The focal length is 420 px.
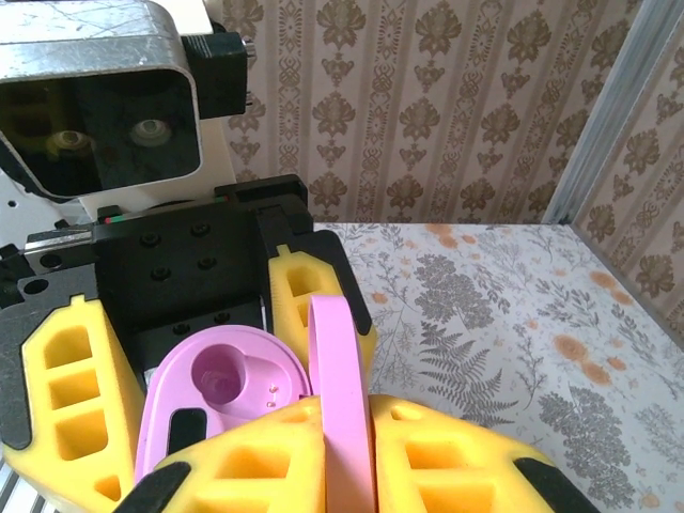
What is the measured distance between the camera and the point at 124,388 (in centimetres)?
11.1

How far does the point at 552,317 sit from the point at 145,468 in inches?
22.97

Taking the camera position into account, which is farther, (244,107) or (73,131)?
(244,107)

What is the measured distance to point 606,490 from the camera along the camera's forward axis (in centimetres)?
39.3

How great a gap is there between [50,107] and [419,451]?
10.0cm

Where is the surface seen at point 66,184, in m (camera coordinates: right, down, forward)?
(-0.071, -0.018, 0.105)

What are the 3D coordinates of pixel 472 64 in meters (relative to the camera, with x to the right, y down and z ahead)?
(0.197, -0.295, 0.637)

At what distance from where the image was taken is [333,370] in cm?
7.8

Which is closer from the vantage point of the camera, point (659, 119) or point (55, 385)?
point (55, 385)

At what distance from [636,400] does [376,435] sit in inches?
21.18

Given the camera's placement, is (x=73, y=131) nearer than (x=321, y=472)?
No

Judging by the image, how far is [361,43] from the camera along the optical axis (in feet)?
1.976

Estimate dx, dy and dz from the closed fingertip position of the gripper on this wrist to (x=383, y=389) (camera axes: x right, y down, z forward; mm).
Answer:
(41, 111, 365)

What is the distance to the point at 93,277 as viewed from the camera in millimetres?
122

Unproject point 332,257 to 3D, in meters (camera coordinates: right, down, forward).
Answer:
(-0.004, 0.000, 0.141)

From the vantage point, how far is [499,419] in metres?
0.442

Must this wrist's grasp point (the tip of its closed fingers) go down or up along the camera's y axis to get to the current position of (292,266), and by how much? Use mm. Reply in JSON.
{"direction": "up", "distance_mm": 32}

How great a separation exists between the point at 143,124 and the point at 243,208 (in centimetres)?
5.3

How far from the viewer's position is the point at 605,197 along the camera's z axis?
2.404ft

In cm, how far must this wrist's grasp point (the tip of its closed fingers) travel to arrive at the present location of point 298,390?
1.9

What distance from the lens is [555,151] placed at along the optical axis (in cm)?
74.8

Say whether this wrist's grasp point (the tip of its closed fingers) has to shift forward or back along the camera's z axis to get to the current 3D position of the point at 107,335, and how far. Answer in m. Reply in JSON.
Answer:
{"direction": "forward", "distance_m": 0.020}

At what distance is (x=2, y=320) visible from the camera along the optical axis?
111mm

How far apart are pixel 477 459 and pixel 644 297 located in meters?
0.730

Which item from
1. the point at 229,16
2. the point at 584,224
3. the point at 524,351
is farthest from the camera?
the point at 584,224

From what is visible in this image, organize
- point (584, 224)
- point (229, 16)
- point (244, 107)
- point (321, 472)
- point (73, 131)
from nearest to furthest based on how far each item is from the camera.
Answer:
point (321, 472), point (73, 131), point (244, 107), point (229, 16), point (584, 224)

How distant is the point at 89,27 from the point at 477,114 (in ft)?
2.249
